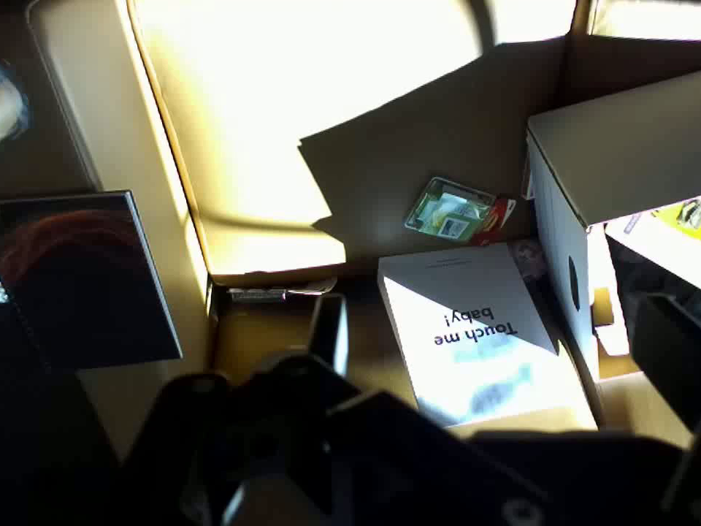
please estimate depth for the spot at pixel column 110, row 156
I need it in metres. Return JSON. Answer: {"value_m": 0.591}
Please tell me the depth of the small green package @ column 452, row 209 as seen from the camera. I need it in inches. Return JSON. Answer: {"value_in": 33.4}
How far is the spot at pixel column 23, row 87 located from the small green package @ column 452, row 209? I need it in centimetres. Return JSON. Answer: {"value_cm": 57.4}
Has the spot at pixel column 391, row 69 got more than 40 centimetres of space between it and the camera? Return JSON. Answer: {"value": true}
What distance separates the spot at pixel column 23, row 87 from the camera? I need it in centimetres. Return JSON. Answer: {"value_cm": 51.6}
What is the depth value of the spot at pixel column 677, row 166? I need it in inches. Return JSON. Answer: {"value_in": 23.5}
